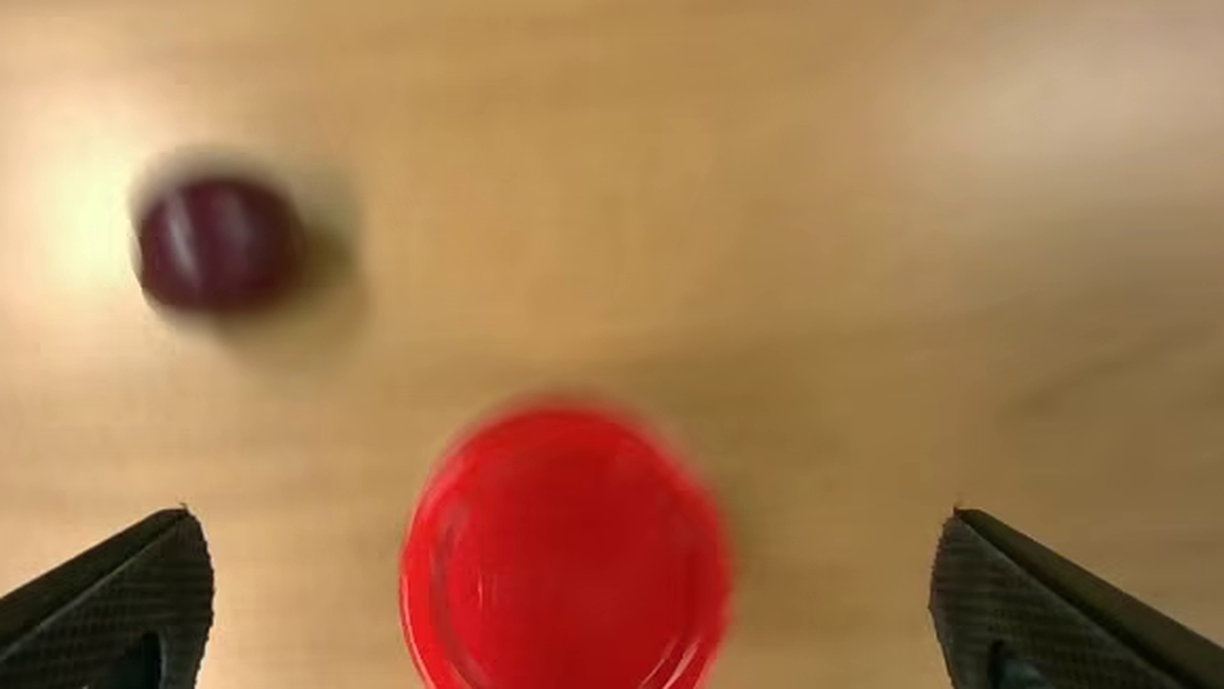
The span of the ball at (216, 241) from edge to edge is 4.8 cm.
